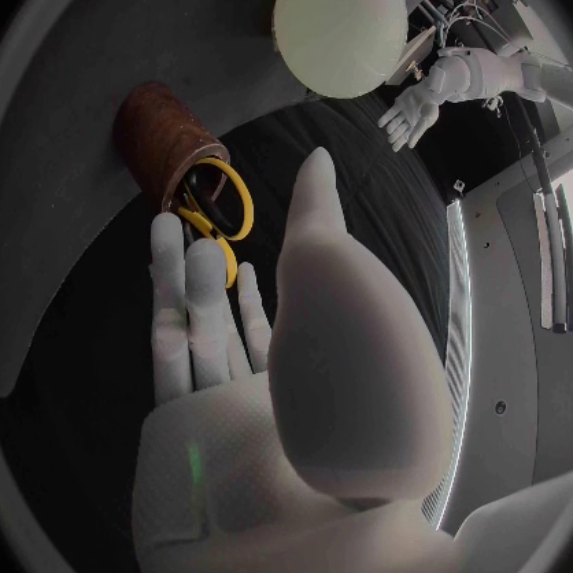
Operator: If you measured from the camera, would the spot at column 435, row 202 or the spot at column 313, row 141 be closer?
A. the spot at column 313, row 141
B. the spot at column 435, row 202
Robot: A
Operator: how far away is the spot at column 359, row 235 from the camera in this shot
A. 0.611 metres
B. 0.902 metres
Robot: B
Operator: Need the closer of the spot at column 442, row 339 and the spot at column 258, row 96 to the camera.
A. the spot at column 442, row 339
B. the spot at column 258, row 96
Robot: B
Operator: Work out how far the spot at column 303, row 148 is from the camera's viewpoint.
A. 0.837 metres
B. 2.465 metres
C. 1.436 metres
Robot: A
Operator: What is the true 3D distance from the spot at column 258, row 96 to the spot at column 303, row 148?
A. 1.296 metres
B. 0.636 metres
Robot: B
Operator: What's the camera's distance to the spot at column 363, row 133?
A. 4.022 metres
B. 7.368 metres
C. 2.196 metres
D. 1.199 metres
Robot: D
